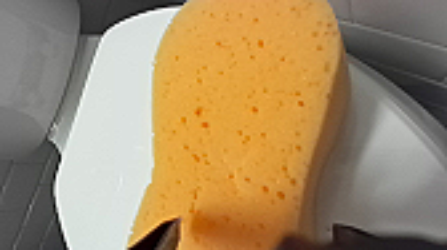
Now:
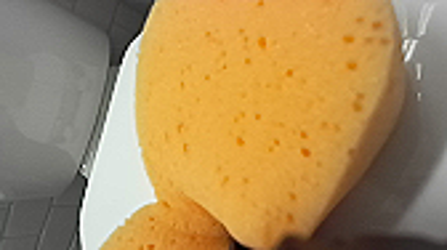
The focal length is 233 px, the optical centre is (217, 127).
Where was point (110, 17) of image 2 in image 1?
out of view
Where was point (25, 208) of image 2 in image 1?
out of view
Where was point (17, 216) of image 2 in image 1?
out of view
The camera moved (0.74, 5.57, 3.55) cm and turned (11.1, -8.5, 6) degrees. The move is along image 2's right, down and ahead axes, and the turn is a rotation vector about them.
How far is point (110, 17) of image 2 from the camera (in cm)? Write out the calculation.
Same point in image 1: out of view, so can't triangulate
Estimated depth ≈ 58.2 cm
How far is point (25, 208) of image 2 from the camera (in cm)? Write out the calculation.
Same point in image 1: out of view, so can't triangulate
Estimated depth ≈ 54.6 cm
